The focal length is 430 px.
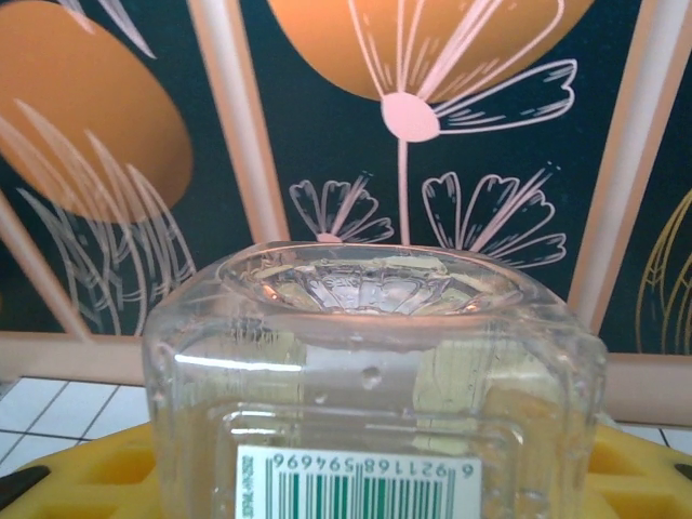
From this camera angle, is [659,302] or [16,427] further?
[16,427]

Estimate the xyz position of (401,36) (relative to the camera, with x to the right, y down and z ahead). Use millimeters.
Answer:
(46, -186, 346)

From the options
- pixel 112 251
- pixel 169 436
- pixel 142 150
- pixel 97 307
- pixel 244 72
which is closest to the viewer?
pixel 169 436

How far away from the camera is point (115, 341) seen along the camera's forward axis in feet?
2.123

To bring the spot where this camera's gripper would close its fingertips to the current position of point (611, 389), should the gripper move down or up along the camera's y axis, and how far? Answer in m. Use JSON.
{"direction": "down", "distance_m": 0.126}

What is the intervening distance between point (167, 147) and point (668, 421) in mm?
697

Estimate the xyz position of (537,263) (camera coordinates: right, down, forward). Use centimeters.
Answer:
(20.4, -0.1, 45.2)

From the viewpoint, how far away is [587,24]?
32.1 centimetres

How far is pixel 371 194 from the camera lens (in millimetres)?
435

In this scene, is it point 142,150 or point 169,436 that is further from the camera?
point 142,150

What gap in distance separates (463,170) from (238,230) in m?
0.254

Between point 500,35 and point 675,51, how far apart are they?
0.431 feet

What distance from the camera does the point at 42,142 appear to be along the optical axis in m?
0.457

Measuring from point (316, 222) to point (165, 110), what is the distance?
0.606 feet

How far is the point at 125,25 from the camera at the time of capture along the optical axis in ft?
1.224

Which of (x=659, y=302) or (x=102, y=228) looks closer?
(x=659, y=302)

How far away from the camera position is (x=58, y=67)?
0.405 meters

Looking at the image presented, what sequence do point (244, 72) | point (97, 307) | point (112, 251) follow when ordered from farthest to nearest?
point (97, 307) > point (112, 251) > point (244, 72)

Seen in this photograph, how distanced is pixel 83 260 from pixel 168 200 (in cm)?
17.5

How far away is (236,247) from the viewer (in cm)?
50.3

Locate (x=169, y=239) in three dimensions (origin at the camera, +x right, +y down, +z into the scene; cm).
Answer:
(-21.2, -3.0, 51.2)

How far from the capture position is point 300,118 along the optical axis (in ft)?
1.312

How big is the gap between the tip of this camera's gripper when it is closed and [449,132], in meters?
0.343

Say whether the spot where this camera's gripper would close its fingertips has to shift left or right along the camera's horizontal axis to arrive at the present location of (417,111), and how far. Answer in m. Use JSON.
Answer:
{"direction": "right", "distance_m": 0.062}

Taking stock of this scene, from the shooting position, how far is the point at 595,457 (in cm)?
7.0

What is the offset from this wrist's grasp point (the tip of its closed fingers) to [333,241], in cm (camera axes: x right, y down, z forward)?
(-1.6, -5.9, 38.3)

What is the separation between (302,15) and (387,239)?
227 mm
